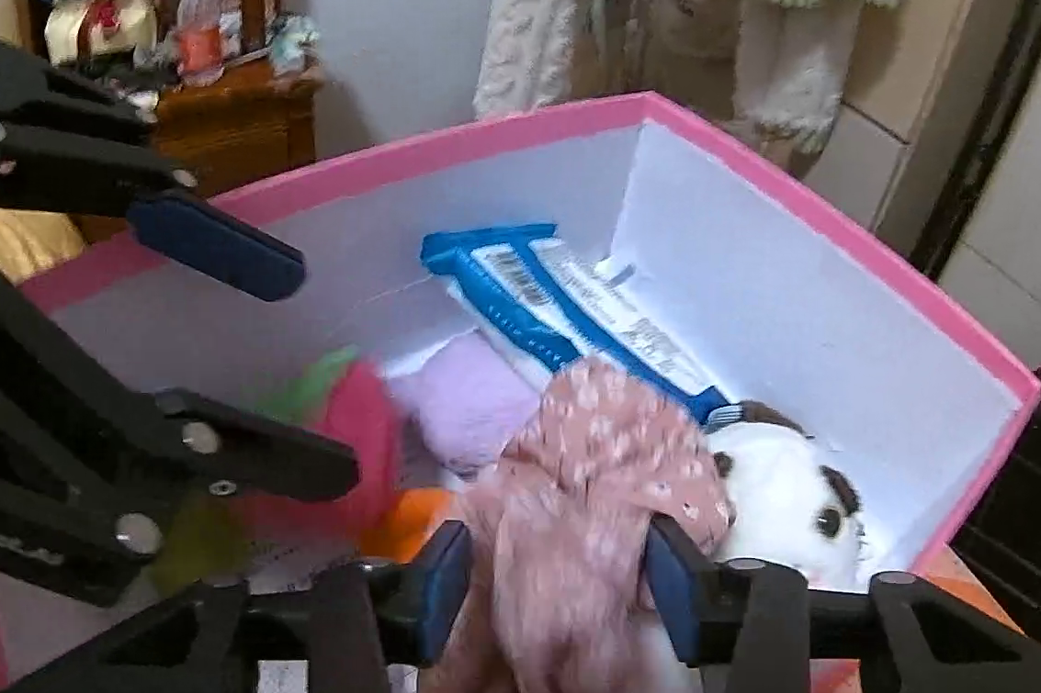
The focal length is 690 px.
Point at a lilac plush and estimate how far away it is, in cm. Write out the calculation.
Position in the image: (467, 408)
Edges: (420, 435), (514, 371)
Apparent size = √((514 - 420)² + (435 - 371)²) = 114 px
Actual size ≈ 4.2 cm
Distance from the camera = focal length · actual size / apparent size = 690 · 4.2 / 114 = 25.4 cm
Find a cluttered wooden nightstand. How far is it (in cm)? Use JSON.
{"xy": [235, 133], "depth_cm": 83.8}
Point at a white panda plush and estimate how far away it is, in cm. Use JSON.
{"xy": [787, 491], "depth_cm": 19.0}
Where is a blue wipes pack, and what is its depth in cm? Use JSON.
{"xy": [567, 307], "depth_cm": 24.7}
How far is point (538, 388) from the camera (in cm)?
24.2
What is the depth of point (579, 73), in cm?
120.7
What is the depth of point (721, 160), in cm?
26.2
